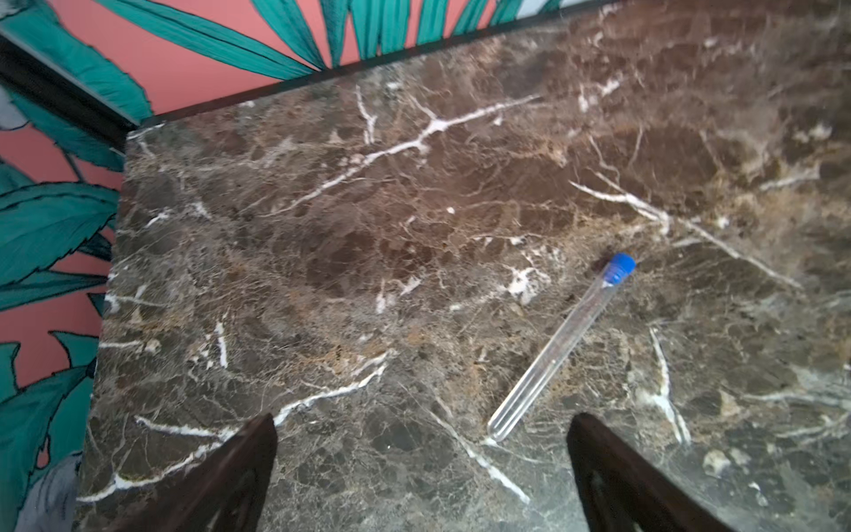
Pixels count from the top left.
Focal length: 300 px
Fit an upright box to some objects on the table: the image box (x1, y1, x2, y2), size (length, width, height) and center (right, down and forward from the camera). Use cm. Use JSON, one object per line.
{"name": "clear tube with blue cap", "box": [487, 253, 636, 442], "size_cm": [15.8, 1.9, 1.6], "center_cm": [10.0, 5.5, 22.4]}

